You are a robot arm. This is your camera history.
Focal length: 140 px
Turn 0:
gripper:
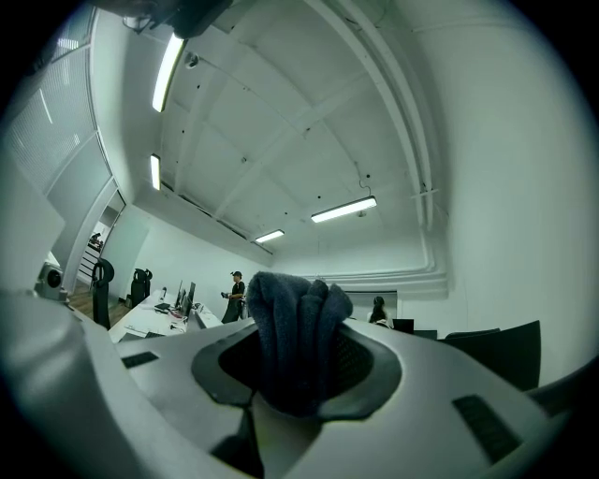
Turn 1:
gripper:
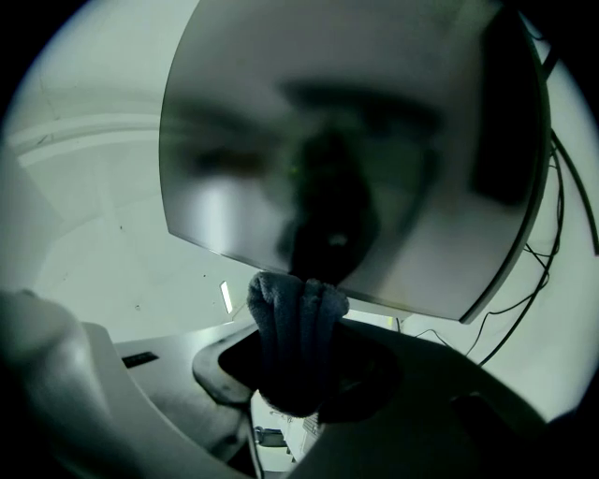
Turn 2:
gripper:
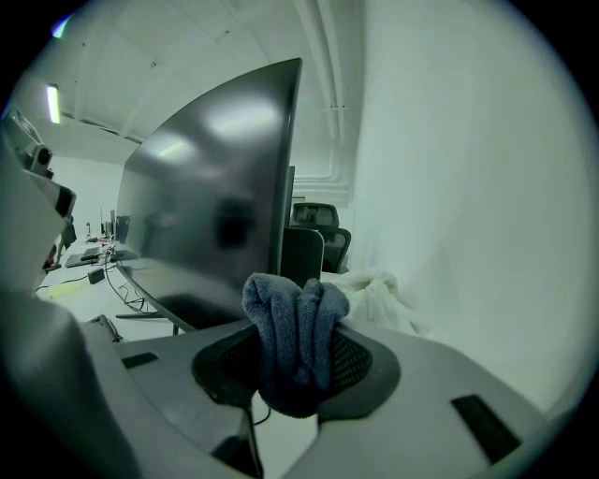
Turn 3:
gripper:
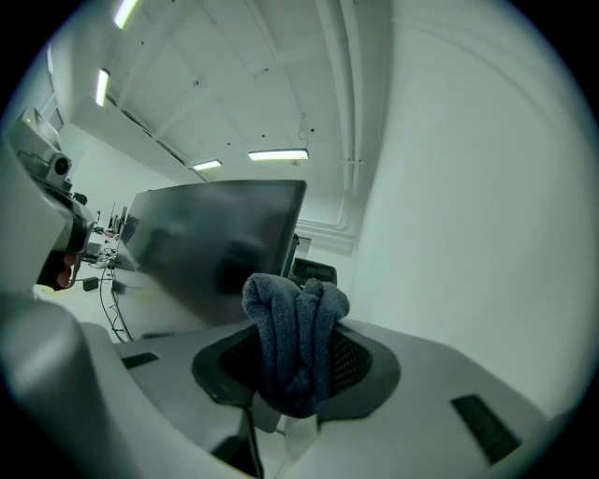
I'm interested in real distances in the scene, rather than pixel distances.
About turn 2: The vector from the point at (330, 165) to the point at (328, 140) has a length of 0.8 metres.
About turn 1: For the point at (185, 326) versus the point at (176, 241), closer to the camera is the point at (176, 241).
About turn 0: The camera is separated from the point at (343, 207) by 2.2 metres.
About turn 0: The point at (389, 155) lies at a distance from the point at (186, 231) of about 5.2 metres.
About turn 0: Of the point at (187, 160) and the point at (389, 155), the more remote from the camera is the point at (187, 160).
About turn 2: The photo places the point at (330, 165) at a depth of 2.5 metres.
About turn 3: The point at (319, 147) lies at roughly 2.5 metres from the camera.
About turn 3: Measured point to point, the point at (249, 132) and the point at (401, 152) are 3.0 metres apart.
